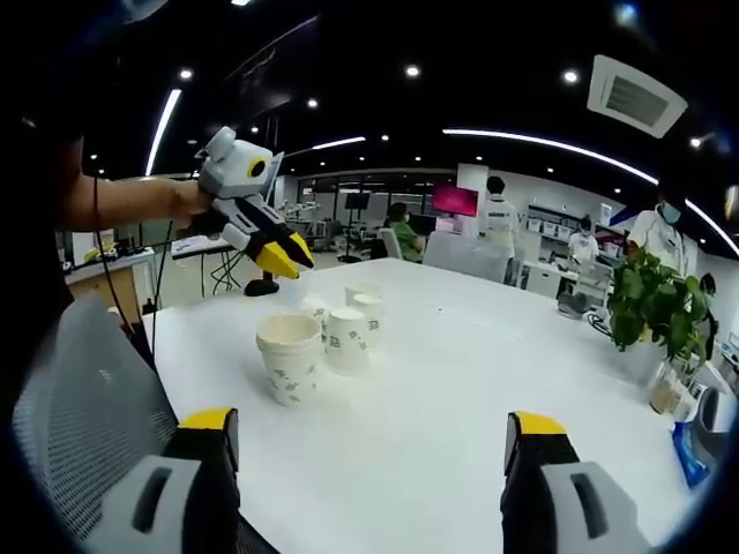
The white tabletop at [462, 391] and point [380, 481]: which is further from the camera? That would be the white tabletop at [462, 391].
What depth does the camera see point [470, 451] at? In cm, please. Close to 21.4 centimeters.
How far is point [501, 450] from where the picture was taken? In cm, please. Looks like 21.0 centimeters.
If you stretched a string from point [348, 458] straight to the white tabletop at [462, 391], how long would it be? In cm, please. approx 19.6 centimeters
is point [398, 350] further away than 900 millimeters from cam no
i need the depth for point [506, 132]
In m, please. Around 2.525 meters.
